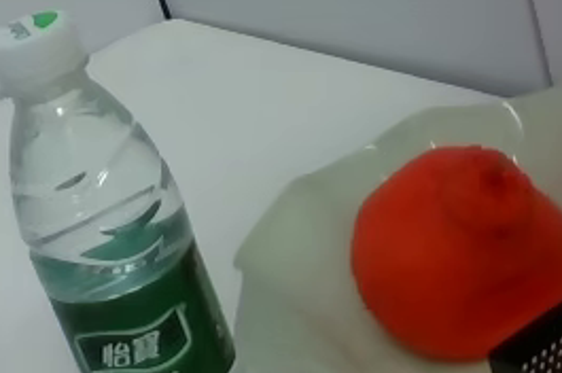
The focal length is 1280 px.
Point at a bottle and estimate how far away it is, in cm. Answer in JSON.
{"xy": [102, 217], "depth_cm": 44.8}
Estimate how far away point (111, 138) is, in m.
0.450
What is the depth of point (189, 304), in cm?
46.7
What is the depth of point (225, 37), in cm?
92.2
